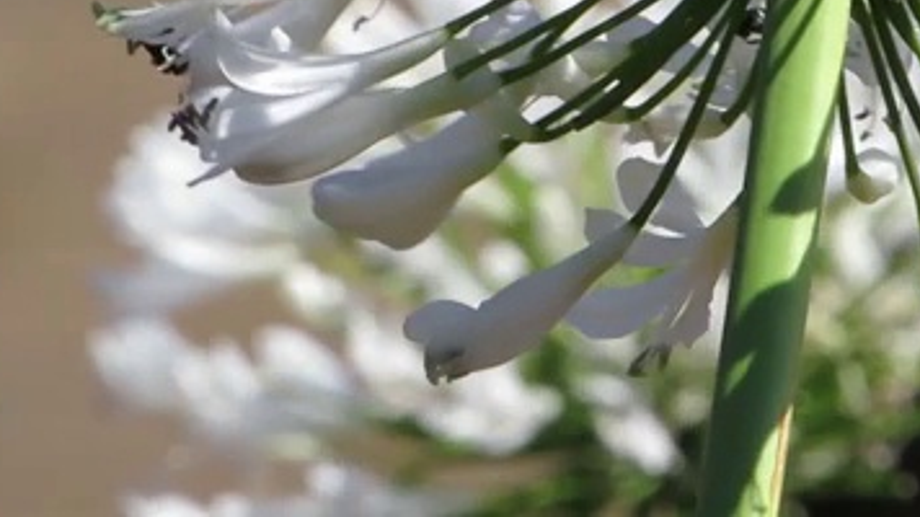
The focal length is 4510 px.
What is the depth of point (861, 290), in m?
0.71
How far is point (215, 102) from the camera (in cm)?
63.4
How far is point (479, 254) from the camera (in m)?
0.72
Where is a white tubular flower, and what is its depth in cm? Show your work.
Position in the image: (510, 311)
Opposite edges: (425, 360), (637, 231)
Apparent span = √((637 - 425)² + (360 - 231)²) = 248 px
Real span ≈ 3.5 cm
Distance = focal length × real span / apparent span = 4510 × 3.5 / 248 = 63.6 cm
